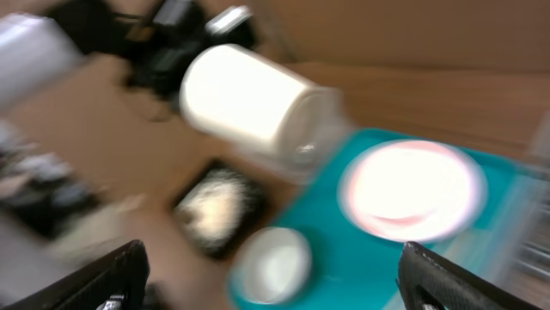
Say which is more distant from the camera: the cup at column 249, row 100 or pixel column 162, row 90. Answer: Pixel column 162, row 90.
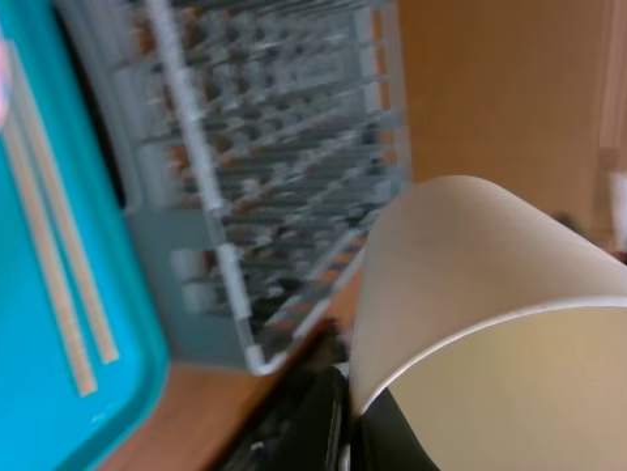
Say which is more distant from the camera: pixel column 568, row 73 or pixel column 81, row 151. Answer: Pixel column 568, row 73.
